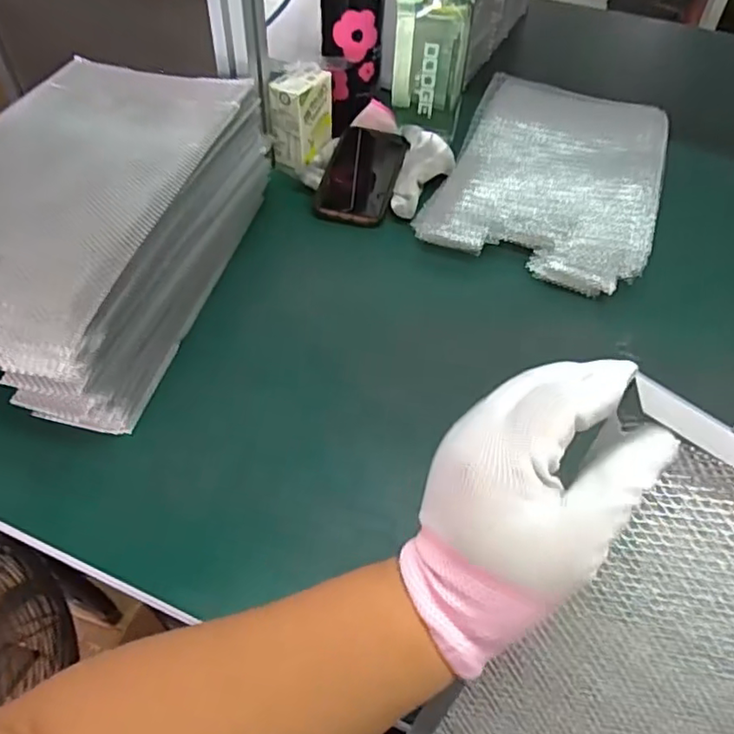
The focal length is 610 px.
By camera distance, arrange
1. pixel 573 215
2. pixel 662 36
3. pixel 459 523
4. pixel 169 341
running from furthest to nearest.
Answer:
pixel 662 36 > pixel 573 215 > pixel 169 341 > pixel 459 523

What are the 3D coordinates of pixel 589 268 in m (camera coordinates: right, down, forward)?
(0.216, -0.096, 0.589)

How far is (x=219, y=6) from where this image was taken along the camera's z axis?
23.32 inches

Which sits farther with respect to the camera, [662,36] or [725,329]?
[662,36]

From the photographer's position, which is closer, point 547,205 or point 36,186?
point 36,186

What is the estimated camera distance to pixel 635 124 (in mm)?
695

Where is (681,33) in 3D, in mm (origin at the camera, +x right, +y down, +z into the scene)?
(561, -595, 1082)

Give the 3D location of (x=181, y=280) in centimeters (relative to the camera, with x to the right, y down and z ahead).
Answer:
(-16.3, -7.6, 53.4)

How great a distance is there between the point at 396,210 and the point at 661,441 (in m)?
0.483

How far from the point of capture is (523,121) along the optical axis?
72.4 cm

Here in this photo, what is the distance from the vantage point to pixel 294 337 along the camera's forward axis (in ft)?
1.913

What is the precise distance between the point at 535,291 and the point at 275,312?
26.3 cm

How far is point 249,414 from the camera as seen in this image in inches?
20.69

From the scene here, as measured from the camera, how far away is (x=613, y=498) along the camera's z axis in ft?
0.800

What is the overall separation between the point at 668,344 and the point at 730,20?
2.108 meters

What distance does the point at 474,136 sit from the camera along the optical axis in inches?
27.77

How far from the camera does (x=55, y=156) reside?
0.517 meters

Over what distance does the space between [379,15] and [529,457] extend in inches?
24.98

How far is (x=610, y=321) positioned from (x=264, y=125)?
42.9cm

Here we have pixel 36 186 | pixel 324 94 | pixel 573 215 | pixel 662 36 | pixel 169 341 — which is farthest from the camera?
pixel 662 36

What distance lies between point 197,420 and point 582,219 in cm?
41.3

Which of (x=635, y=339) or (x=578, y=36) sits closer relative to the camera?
(x=635, y=339)

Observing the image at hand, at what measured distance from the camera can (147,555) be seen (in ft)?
1.451
